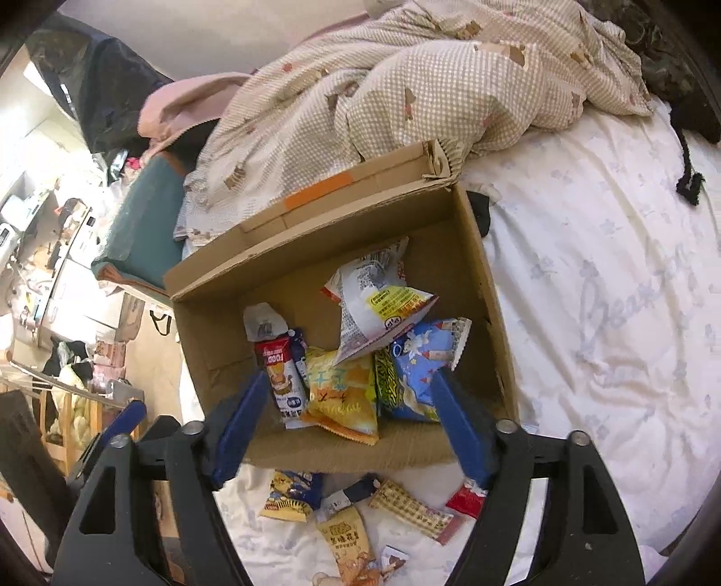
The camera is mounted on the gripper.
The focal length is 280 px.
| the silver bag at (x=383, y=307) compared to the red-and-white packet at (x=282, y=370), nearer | the silver bag |
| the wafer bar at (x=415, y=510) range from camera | 20.6 cm |
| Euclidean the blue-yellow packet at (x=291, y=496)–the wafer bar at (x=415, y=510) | 13.4 cm |
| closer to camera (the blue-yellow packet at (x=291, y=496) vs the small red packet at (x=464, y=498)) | the small red packet |
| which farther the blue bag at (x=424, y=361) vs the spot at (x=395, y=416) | the spot at (x=395, y=416) |
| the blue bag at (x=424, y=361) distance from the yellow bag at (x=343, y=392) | 7.8 cm |
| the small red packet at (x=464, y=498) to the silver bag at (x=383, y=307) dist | 19.6 cm |
